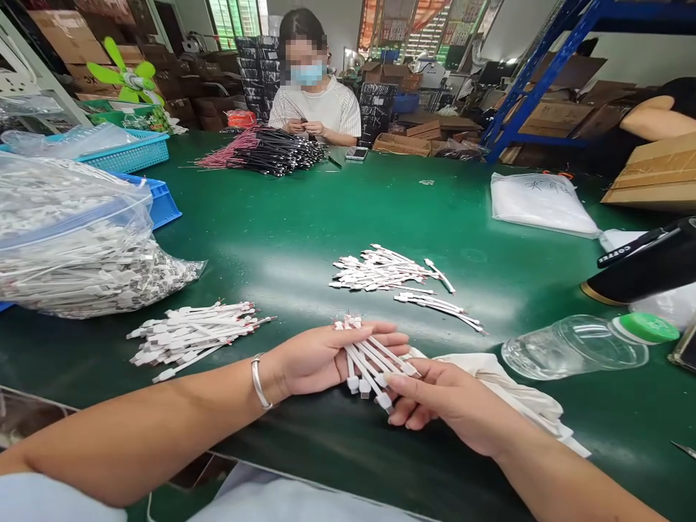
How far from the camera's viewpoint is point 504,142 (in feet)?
6.03

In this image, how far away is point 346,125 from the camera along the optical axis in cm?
106.6

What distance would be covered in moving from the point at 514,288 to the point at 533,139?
205.7cm

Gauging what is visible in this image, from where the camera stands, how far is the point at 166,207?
0.47 m

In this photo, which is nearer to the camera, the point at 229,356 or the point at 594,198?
the point at 229,356

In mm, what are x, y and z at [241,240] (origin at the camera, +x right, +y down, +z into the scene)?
(-219, -56, 453)

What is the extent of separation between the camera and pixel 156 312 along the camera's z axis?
31.5cm

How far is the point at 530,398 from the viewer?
25.6cm

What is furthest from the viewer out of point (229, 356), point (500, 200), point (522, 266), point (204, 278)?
point (500, 200)

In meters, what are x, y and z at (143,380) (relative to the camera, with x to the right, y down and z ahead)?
(-0.232, 0.180, 0.244)

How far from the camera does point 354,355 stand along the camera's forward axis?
24.5cm

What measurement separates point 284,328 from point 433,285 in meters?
0.27

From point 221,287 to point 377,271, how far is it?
0.27 m

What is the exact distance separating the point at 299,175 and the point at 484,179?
642mm

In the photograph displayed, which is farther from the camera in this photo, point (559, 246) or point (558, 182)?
point (558, 182)

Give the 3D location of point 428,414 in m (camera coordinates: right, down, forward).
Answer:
(0.076, 0.197, 0.227)

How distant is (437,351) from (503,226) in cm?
47.9

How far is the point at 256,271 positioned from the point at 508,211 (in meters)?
0.66

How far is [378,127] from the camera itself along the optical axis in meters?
2.17

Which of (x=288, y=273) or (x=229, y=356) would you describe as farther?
(x=288, y=273)

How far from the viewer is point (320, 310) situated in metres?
0.35

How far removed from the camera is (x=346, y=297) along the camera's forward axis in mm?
373

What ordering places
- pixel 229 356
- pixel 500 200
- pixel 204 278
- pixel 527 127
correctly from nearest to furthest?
pixel 229 356 → pixel 204 278 → pixel 500 200 → pixel 527 127
